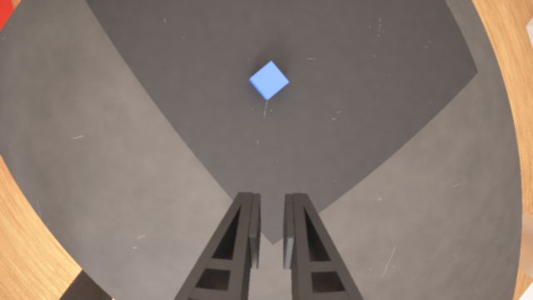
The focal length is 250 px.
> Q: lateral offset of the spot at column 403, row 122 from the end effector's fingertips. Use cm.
16.6 right
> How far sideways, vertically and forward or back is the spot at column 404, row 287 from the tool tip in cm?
24.2 right, 33.4 down and 12.3 forward
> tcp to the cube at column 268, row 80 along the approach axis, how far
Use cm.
17.3
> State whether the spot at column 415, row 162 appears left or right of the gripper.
right
